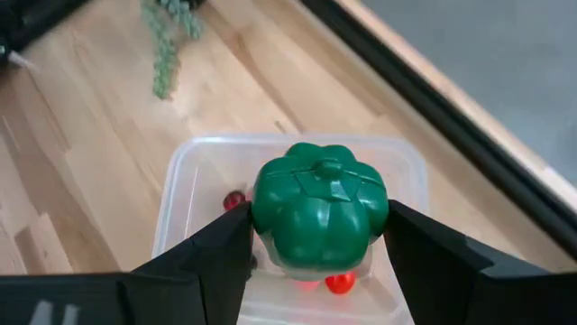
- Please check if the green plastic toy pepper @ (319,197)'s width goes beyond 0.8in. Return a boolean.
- True
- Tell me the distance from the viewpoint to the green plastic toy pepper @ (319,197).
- It's about 9.0cm away.
